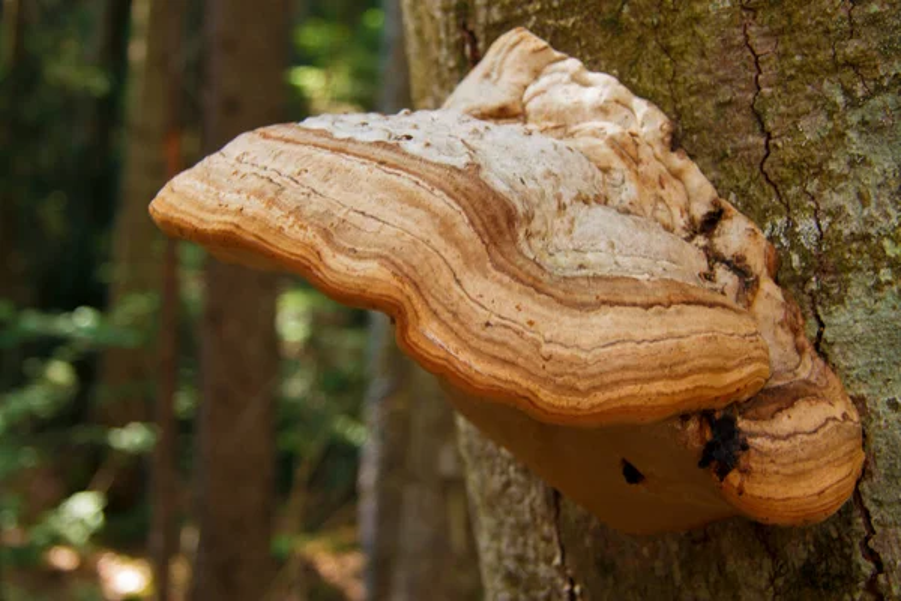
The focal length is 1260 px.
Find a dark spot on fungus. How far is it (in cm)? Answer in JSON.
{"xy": [723, 443], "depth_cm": 41.8}
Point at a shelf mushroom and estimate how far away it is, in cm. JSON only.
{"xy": [553, 287], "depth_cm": 40.8}
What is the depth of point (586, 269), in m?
0.420
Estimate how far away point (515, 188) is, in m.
0.429
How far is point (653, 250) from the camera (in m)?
0.432
